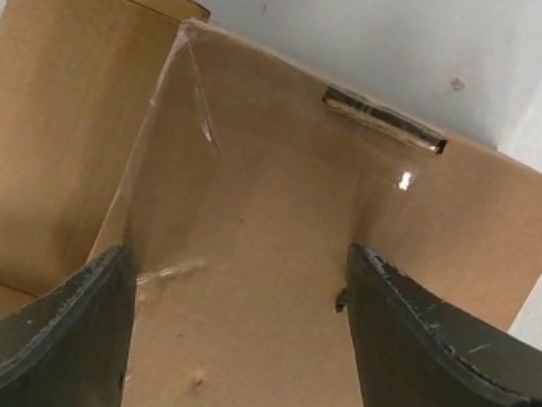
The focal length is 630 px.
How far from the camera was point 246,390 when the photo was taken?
15.9 centimetres

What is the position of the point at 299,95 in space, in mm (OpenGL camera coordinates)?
(6, 24, -142)

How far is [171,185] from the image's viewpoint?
0.148 metres

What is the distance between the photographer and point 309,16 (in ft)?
0.647

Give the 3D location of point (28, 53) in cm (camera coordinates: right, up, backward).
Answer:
(-7.8, 4.8, -19.7)

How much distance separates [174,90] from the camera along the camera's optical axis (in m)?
0.143

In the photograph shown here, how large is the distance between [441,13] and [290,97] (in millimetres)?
81

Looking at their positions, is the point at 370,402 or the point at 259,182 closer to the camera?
the point at 370,402

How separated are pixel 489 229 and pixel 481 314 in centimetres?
2.1

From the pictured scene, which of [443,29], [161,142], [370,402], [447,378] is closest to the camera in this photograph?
[447,378]

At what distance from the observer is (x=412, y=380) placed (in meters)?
0.093

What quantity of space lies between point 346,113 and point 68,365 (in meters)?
0.082

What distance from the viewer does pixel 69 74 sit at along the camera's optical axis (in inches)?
7.84

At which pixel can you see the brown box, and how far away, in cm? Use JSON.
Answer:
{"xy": [280, 177], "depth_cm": 14.7}

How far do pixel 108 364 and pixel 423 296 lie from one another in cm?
6.0

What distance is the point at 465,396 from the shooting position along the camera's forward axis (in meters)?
0.071

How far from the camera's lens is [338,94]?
0.467 feet

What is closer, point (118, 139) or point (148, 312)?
point (148, 312)
